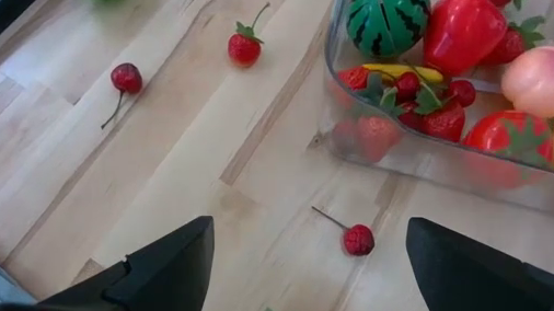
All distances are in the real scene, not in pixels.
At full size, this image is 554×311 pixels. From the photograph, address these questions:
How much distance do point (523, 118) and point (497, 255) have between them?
7.95 inches

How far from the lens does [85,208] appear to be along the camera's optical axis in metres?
0.26

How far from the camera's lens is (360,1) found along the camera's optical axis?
0.869 feet

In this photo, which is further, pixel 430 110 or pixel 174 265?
pixel 430 110

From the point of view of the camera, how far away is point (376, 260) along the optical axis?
0.825 feet

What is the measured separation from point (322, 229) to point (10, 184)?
0.23m

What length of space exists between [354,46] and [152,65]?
0.17 metres

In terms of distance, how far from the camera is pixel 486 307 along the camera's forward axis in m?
0.07

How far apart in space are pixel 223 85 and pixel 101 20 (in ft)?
0.41

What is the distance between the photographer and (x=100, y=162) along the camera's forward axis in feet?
0.89

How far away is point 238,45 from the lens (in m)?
0.29

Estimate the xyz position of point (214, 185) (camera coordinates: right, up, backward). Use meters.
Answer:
(-0.047, -0.023, -0.266)

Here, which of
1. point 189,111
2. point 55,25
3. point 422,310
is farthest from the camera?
point 55,25

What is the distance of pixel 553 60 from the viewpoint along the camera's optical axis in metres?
0.26

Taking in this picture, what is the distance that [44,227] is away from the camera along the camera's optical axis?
25.3 centimetres

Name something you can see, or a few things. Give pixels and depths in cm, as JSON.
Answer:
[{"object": "striped melon", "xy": [389, 13], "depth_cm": 25.7}]

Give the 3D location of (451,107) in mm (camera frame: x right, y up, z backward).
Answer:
(132, 36, -267)

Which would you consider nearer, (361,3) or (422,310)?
(422,310)
